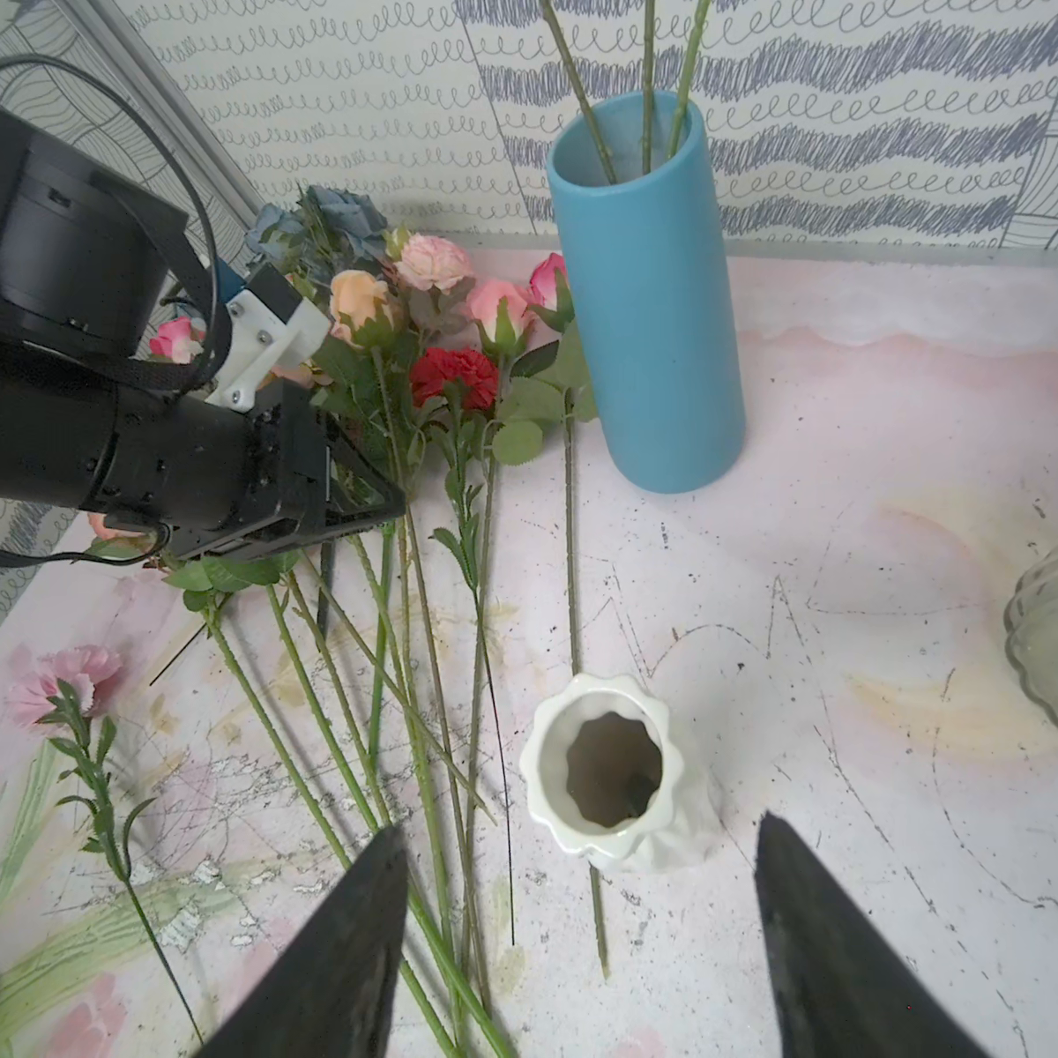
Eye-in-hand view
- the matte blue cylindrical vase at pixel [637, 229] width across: 7.9 centimetres
